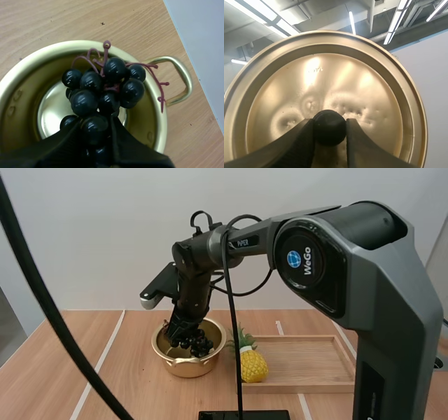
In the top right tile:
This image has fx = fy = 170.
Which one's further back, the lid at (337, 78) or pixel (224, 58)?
The more distant is pixel (224, 58).
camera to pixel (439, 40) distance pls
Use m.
About 0.503m.
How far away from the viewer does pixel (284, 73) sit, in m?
Maybe 0.170m.
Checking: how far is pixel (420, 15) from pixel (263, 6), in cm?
441.6cm
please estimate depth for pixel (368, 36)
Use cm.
I'd say 495.3cm.
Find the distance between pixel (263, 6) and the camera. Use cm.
Approximately 184.6cm.
